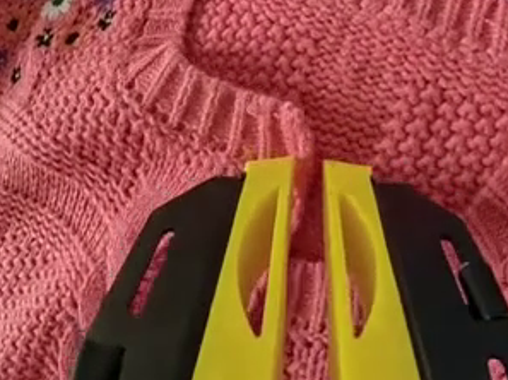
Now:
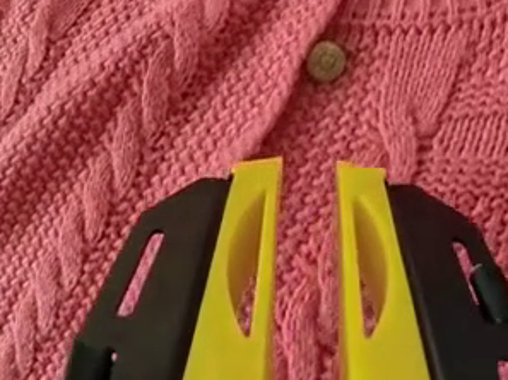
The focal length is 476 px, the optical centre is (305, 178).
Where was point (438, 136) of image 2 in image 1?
out of view
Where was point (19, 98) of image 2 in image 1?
out of view
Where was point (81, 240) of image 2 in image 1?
out of view
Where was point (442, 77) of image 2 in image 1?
out of view
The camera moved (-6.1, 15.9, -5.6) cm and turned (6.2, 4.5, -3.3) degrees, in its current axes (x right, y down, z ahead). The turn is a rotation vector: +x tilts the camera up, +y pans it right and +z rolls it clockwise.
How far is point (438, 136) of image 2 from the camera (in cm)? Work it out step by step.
In image 1: out of view, so can't triangulate
Depth by eye ≈ 21.4 cm
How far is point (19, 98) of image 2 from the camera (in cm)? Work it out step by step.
In image 1: out of view, so can't triangulate
Depth by eye ≈ 26.9 cm
